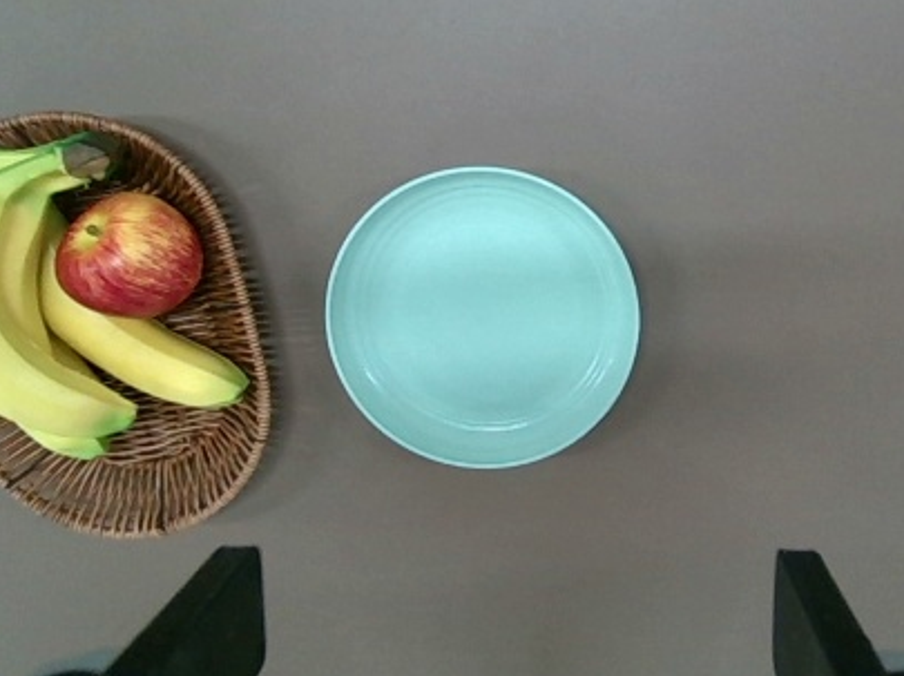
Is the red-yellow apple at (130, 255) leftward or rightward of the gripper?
left
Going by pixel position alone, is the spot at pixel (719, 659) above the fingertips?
no
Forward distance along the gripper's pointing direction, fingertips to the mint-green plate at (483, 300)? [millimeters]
398
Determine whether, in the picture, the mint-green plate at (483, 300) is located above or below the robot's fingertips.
above
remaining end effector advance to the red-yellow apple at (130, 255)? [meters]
0.33
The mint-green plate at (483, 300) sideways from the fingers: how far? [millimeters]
51 to the left
